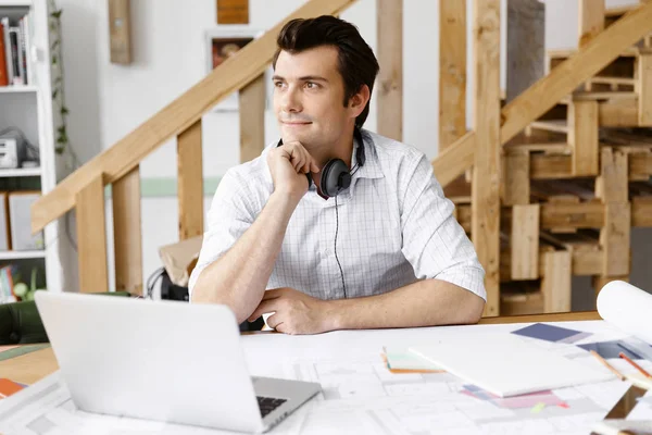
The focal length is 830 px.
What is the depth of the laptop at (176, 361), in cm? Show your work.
Edge pixels: (52, 349), (320, 385)
True size: about 35.8 cm
Size in the image = sqrt((320 - 52)^2 + (385 - 349)^2) = 270 px
Distance from the camera = focal length * true size / size in the image = 830 * 35.8 / 270 = 110.1 cm
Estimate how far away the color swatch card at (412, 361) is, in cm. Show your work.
Edge pixels: (385, 366), (444, 371)
True size: about 9.7 cm
Size in the image = sqrt((444 - 385)^2 + (371 - 366)^2) = 59 px
Distance from the camera = focal length * true size / size in the image = 830 * 9.7 / 59 = 136.5 cm
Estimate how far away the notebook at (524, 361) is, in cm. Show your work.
Edge pixels: (410, 348), (612, 377)
True size: about 32.9 cm
Size in the image = sqrt((612 - 410)^2 + (377 - 348)^2) = 204 px
Distance from the camera = focal length * true size / size in the image = 830 * 32.9 / 204 = 133.9 cm
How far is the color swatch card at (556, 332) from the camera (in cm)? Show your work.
Edge pixels: (511, 332), (591, 334)
True size: about 14.8 cm
Size in the image = sqrt((591 - 511)^2 + (334 - 332)^2) = 80 px
Distance from the camera = focal length * true size / size in the image = 830 * 14.8 / 80 = 153.6 cm
